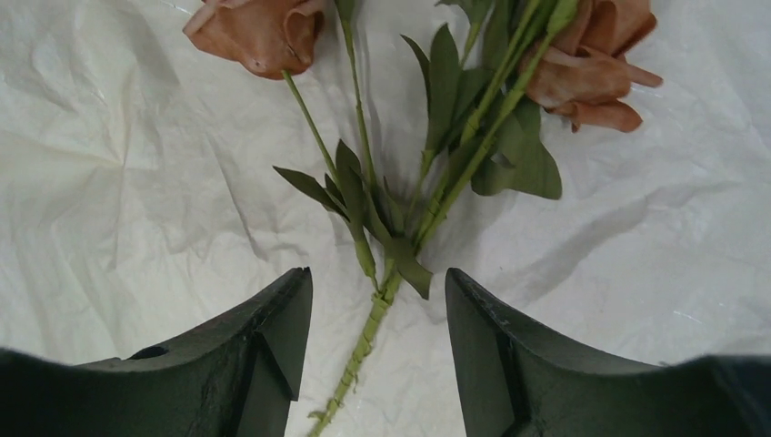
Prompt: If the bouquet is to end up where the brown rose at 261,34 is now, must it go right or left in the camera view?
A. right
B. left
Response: B. left

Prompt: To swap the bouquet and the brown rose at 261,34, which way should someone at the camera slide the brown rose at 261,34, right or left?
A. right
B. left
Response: A. right

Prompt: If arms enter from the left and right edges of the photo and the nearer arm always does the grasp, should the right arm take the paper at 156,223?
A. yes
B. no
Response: B. no

